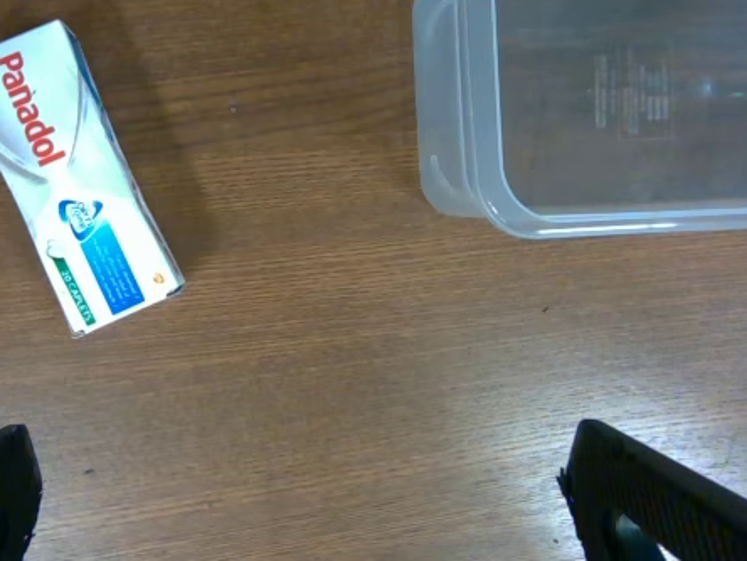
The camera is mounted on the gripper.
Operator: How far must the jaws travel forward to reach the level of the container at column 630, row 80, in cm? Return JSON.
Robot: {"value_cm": 21.5}
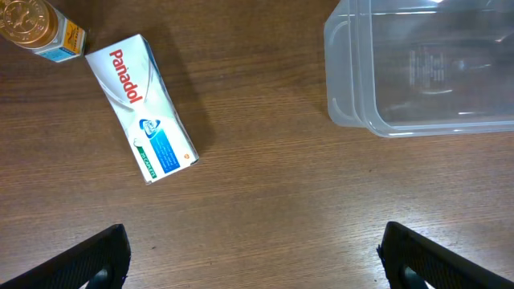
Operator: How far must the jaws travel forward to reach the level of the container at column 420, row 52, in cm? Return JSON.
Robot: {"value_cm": 22.1}
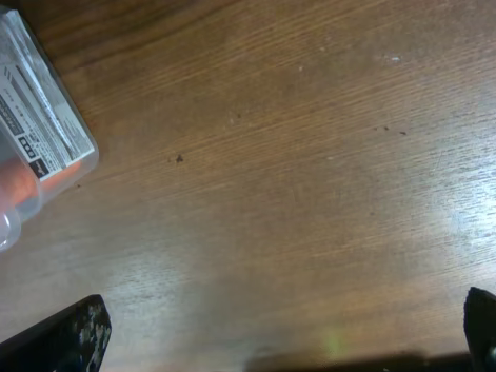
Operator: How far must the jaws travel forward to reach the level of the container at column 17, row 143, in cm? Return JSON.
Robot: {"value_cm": 10.0}
